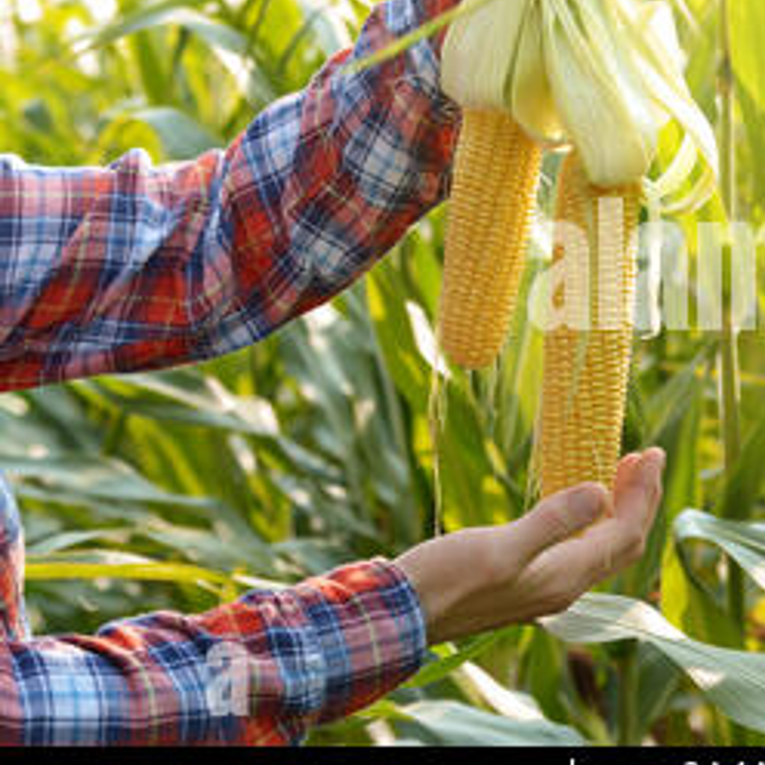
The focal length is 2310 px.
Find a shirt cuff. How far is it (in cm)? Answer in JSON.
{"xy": [365, 633], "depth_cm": 137.7}
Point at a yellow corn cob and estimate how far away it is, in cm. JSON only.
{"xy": [593, 343], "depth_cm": 120.3}
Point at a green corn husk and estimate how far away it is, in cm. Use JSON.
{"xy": [581, 72], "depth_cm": 117.0}
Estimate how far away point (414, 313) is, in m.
2.019
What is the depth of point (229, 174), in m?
1.646
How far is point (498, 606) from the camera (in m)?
1.368
